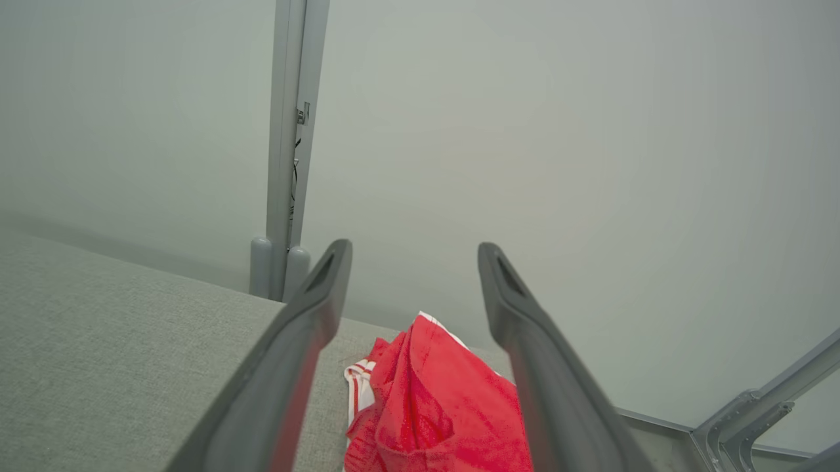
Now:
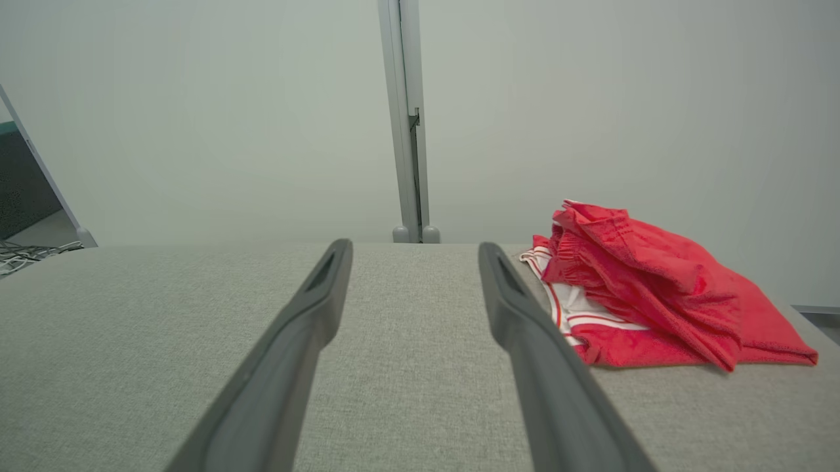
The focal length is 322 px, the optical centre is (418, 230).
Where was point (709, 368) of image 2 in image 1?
out of view
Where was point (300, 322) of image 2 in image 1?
on the gripper
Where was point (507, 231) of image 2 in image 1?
[388, 275]
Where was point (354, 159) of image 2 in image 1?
[213, 139]
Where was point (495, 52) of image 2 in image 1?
[415, 68]
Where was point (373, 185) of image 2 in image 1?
[235, 179]
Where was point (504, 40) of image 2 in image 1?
[429, 58]
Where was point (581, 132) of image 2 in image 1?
[490, 195]
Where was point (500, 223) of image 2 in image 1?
[382, 264]
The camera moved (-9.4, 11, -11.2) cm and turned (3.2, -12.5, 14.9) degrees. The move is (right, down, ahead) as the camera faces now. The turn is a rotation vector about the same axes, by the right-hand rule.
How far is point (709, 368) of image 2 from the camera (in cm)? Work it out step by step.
In image 1: out of view, so can't triangulate
Estimated depth ~ 23.7 cm
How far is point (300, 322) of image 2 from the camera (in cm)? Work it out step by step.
In image 1: it moves with the camera, so can't triangulate
Estimated depth ~ 7.4 cm
